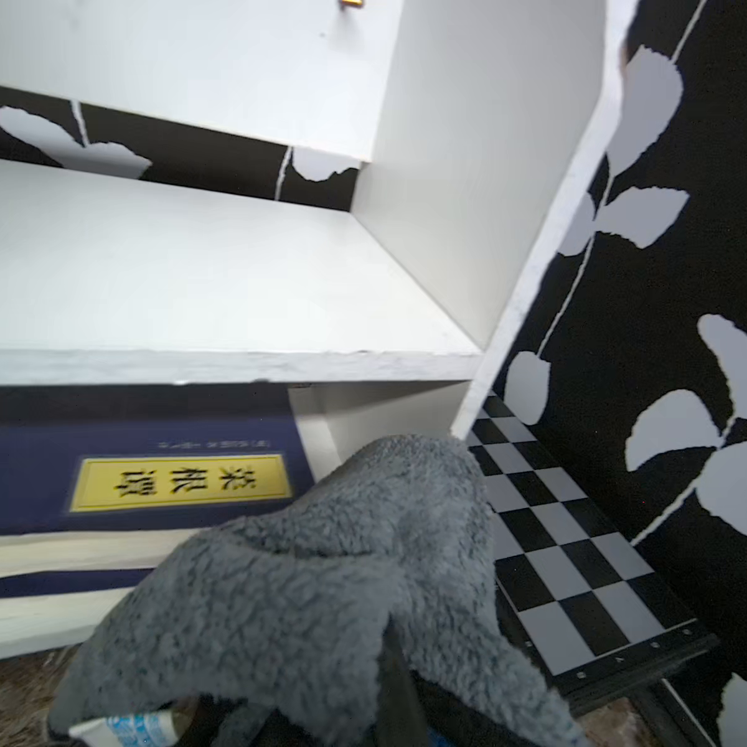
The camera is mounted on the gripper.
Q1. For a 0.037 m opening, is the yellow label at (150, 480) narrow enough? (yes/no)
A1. yes

